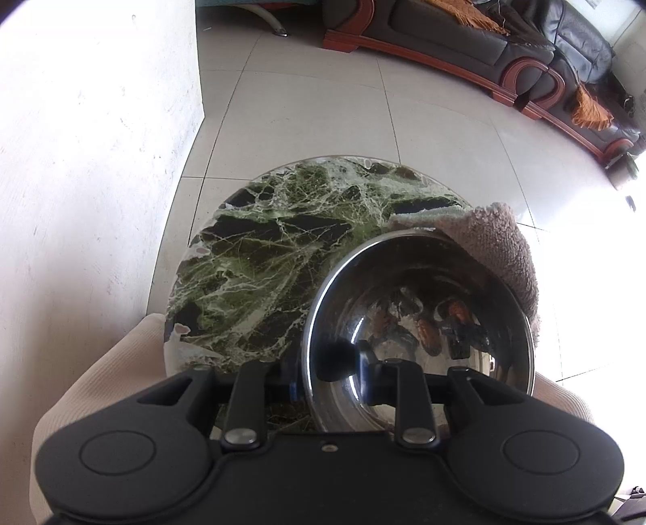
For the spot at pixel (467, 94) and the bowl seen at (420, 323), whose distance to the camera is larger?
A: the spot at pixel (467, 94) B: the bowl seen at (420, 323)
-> A
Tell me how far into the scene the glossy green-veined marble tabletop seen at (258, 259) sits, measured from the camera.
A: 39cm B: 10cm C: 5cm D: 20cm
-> D
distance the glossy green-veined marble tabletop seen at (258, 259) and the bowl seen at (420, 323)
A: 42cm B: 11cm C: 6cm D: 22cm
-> B
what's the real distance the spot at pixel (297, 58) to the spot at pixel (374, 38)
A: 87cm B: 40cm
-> B
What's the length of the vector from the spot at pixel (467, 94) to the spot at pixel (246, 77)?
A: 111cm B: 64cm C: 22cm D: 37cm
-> A
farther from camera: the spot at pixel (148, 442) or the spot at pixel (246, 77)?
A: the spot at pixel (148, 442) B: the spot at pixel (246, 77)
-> B
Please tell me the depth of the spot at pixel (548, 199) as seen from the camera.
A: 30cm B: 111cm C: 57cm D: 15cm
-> B
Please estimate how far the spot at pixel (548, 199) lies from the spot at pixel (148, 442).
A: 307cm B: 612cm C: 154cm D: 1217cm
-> C
